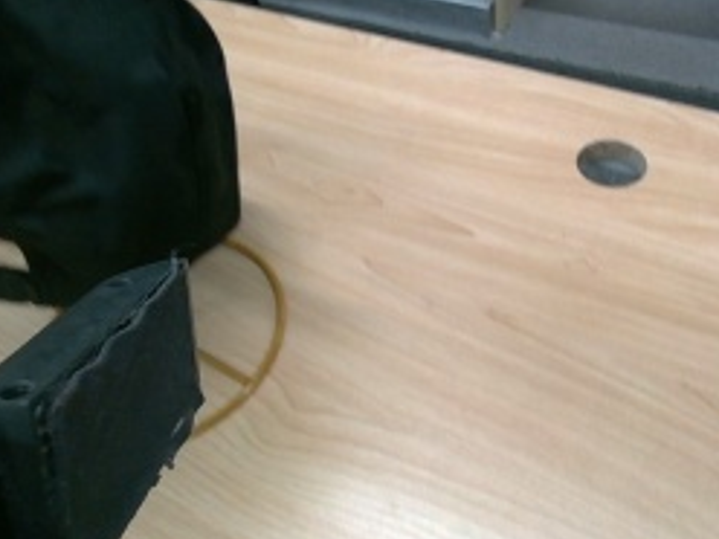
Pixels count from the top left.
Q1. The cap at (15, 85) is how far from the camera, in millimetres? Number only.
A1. 216

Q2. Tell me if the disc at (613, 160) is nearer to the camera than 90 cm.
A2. Yes.

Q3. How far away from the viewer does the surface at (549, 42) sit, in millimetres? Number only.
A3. 1554

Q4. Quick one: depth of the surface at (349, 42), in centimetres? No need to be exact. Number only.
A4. 60

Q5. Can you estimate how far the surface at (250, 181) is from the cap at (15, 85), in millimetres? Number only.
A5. 286

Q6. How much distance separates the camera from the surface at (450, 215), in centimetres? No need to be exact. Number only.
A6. 44

